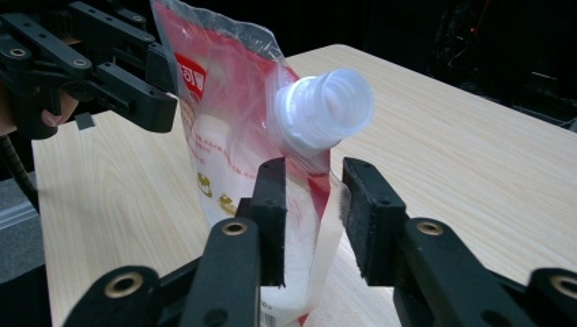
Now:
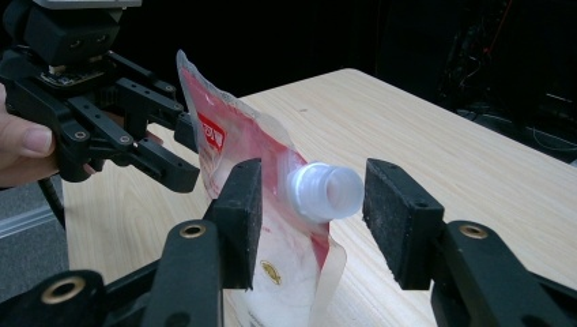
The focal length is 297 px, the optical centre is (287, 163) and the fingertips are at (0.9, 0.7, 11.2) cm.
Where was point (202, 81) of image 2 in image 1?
[176, 6]
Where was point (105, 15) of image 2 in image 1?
out of view
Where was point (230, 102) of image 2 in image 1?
[208, 23]
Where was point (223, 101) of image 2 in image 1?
[201, 26]
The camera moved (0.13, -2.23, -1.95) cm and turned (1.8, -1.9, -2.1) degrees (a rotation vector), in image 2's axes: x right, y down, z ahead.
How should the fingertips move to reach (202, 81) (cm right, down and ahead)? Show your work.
In image 1: (176, 6)
Lens distortion: small
Corrected for the turn = (176, 6) rotated by (-1.8, 1.9, 2.1) degrees = (194, 16)
Disparity in y = 16 − 81 = -65 px
Pixels from centre = 16 − 163 = -147 px
Depth = (focal length × move down − pixels from centre × move ahead) / disparity = (297 × (-2.23) − (-147) × (-1.95)) / (-65) = (-662.31 − 286.65) / (-65) = -948.96 / (-65) = 14.6 cm
Right of the camera = (x − centre x) × depth / focal length = (202 − 287) × 14.6 / 297 = -4.2 cm
Down from the camera = (y − centre y) × depth / focal length = (81 − 163) × 14.6 / 297 = -4.0 cm
Offset = (right, down, depth) − fingertips = (-4.2, -4.0, 14.6) − (0.9, 0.7, 11.2) = (-5.1, -4.7, 3.4) cm
Between the fingers? no
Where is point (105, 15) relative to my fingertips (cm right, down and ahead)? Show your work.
In image 1: out of view, so can't triangulate
Depth by eye ≈ 18.5 cm
Right of the camera ≈ -11.5 cm
Down from the camera ≈ -9.3 cm
Offset = (right, down, depth) − fingertips = (-11.5, -9.3, 18.5) − (0.9, 0.7, 11.2) = (-12.4, -10.0, 7.3) cm
Between the fingers? no
